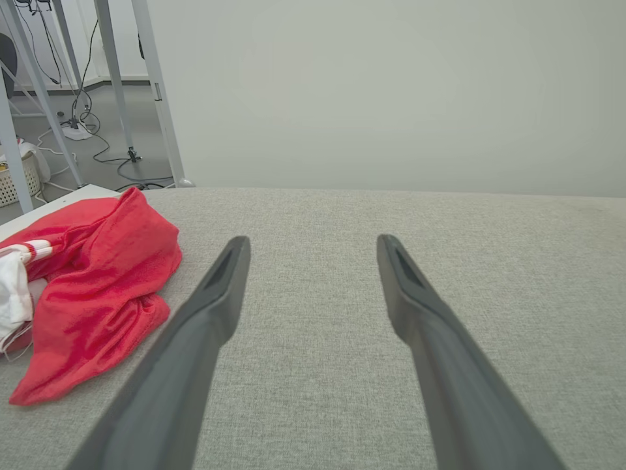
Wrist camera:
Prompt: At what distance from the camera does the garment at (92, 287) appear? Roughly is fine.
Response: 21 cm

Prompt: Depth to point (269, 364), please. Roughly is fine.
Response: 22 cm

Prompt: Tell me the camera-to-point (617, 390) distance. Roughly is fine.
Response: 21 cm

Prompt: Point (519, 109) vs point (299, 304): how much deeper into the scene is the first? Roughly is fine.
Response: 28 cm

